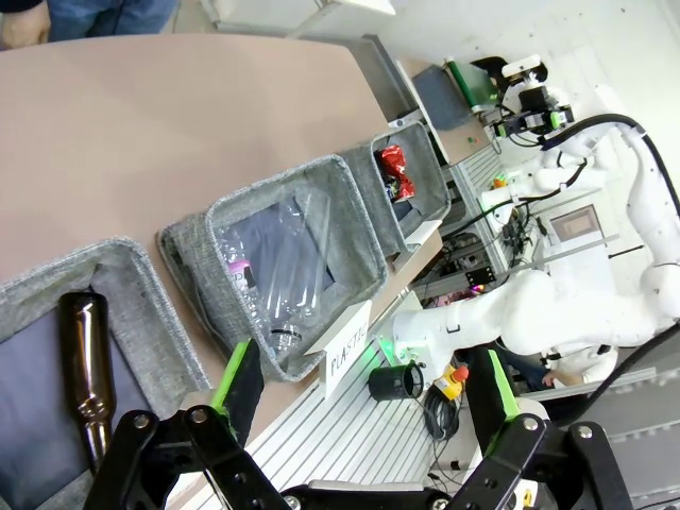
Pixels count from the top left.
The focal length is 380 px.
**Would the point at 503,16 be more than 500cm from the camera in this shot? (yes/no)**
no

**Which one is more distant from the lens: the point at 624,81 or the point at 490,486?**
point at 624,81

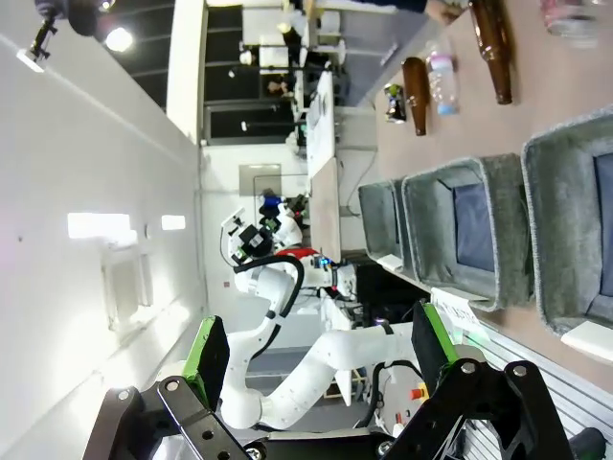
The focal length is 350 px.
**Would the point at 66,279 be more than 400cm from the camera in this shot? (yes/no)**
no

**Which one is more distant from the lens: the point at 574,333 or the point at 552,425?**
point at 574,333

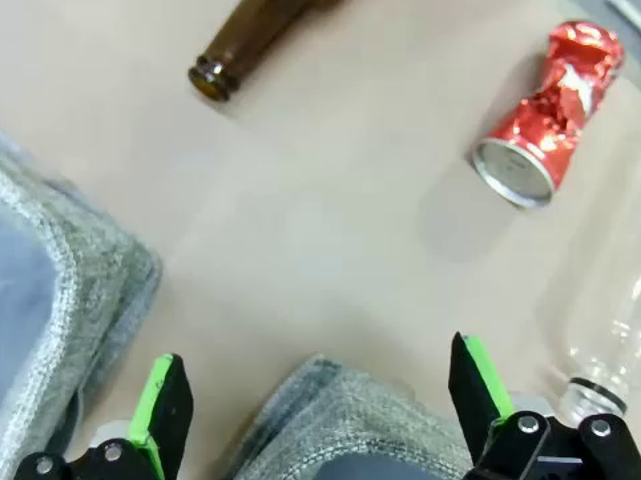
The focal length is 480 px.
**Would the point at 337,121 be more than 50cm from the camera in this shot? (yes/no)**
no

